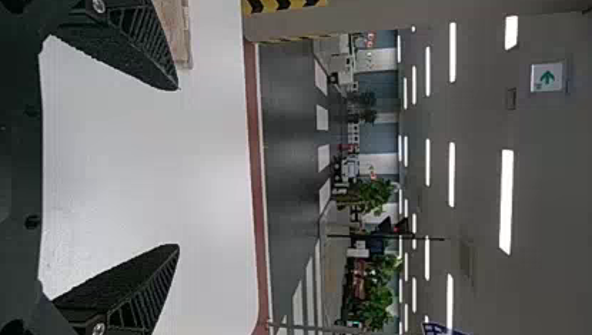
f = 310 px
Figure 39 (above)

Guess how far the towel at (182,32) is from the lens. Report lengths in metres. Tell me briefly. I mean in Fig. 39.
It's 0.41 metres away.
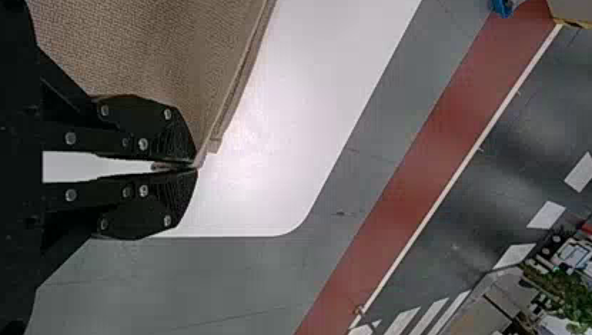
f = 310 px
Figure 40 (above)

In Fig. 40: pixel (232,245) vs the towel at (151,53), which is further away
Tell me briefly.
Farther: pixel (232,245)
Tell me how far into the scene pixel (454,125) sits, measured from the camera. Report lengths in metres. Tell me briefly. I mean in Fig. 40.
About 2.15 metres.
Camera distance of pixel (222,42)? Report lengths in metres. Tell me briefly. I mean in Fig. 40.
Looks like 0.24 metres.
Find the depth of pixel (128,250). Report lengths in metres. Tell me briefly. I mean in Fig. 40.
I'd estimate 1.26 metres.
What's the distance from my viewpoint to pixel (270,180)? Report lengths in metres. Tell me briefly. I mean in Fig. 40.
0.36 metres.
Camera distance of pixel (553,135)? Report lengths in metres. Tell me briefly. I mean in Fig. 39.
About 2.76 metres from the camera.
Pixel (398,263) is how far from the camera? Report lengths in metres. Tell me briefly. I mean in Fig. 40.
Roughly 2.93 metres from the viewpoint.
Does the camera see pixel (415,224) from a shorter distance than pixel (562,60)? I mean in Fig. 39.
No
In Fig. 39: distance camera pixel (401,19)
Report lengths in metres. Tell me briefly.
2.42 metres from the camera.
